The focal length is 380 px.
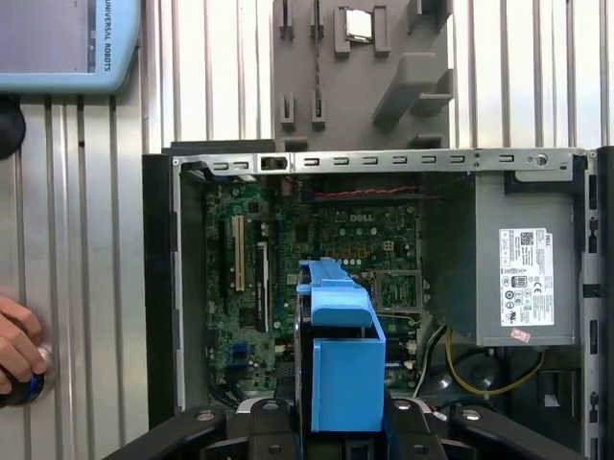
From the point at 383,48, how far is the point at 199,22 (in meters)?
0.23

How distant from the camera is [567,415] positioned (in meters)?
0.30

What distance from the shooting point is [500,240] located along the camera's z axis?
11.81 inches

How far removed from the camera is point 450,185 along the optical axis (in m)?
0.35

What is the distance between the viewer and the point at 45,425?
46.8cm

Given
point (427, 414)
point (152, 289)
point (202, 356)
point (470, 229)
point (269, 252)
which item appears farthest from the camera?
point (202, 356)

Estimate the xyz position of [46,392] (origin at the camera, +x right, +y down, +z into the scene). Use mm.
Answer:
(-318, 195, 463)

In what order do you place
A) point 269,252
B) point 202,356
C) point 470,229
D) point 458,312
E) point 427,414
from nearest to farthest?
point 427,414 → point 470,229 → point 458,312 → point 269,252 → point 202,356

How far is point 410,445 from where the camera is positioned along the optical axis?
90 mm

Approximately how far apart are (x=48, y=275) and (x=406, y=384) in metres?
0.46

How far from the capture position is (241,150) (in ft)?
1.00

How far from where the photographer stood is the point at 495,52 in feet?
1.50

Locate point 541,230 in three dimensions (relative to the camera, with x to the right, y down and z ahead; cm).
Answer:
(18.8, -0.3, 29.9)

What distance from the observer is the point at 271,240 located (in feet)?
1.27

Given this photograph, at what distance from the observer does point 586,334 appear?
290mm

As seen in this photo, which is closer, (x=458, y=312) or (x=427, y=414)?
(x=427, y=414)

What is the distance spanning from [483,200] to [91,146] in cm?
44.3

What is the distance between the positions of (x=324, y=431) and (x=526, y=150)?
26.8 cm

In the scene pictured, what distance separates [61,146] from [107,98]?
82 mm

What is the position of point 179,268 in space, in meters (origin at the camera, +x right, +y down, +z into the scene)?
(-0.096, 0.026, 0.293)

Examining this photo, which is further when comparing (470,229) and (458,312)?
(458,312)

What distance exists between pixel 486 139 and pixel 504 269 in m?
0.22

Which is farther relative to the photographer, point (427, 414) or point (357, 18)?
point (357, 18)
